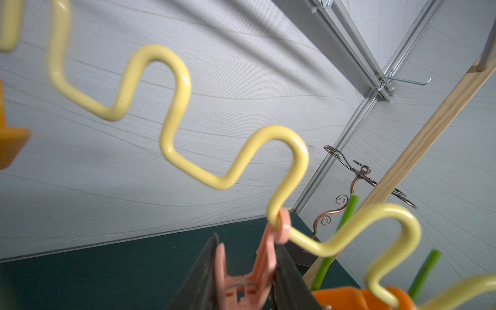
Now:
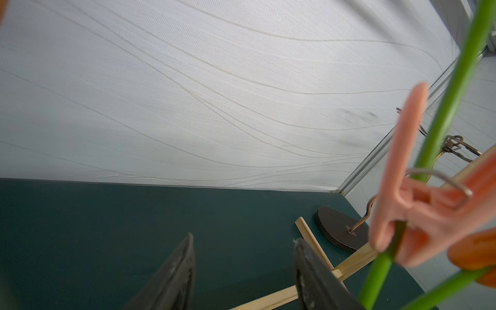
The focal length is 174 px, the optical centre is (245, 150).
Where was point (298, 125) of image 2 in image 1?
[251, 162]
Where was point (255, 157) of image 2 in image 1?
[214, 195]
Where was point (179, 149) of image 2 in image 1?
[135, 201]
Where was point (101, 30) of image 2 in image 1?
[46, 107]
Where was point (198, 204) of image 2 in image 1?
[157, 255]
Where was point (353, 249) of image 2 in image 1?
[307, 267]
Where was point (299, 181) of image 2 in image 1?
[257, 208]
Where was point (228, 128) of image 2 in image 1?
[186, 174]
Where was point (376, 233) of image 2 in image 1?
moved
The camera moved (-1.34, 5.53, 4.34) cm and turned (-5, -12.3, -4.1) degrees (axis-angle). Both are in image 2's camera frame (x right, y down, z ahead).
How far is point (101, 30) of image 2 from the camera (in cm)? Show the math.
Same point in image 1: (46, 107)
Lens distortion: small, but non-square pixels can throw off triangulation
Estimated depth ≈ 22.7 cm
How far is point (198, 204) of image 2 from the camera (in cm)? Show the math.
Same point in image 1: (157, 255)
Lens distortion: small, but non-square pixels can throw off triangulation
Estimated depth ≈ 39.1 cm
